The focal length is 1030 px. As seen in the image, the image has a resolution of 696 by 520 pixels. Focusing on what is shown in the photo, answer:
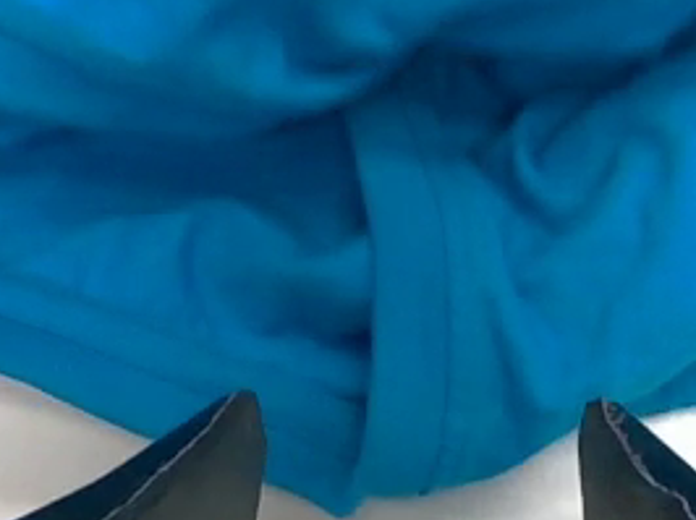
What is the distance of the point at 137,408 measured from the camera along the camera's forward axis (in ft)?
0.72

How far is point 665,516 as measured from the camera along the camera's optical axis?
9.6 cm

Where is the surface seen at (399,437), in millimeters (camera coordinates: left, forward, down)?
(-10, 197, 34)

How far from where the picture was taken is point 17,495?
23.5cm

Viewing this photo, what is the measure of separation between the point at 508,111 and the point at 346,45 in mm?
39

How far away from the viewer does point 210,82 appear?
18.8cm

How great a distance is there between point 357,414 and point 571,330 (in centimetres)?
4.7

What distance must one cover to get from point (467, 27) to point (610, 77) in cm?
3.5

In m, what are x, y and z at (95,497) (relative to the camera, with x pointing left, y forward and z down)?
(0.025, 0.105, 0.024)

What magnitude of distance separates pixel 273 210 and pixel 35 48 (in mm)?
55

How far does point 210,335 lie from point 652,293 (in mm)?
88

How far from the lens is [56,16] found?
179 millimetres

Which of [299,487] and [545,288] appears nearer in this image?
[545,288]

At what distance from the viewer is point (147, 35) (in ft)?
0.59

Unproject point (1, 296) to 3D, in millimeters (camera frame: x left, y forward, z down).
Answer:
(70, 219, 8)

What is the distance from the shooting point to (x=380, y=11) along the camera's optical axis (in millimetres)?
183

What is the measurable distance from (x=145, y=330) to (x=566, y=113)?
0.313 ft

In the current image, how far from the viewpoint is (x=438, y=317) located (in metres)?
0.19

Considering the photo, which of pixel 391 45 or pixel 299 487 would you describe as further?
pixel 299 487

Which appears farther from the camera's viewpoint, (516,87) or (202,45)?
(516,87)

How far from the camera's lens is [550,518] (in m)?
0.22
